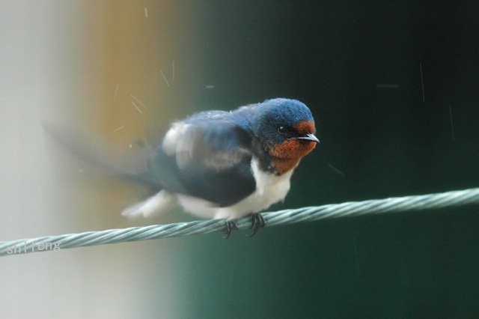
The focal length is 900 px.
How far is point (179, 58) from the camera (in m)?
0.58
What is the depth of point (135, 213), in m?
0.46
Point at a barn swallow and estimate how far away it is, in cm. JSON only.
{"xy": [229, 161], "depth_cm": 44.8}
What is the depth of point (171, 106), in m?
0.52
